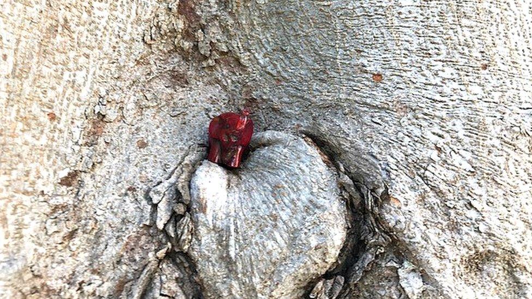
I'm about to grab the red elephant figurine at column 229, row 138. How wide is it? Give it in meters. roughly 0.035 m
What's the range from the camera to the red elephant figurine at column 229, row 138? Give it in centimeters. I'd estimate 62.7 cm.
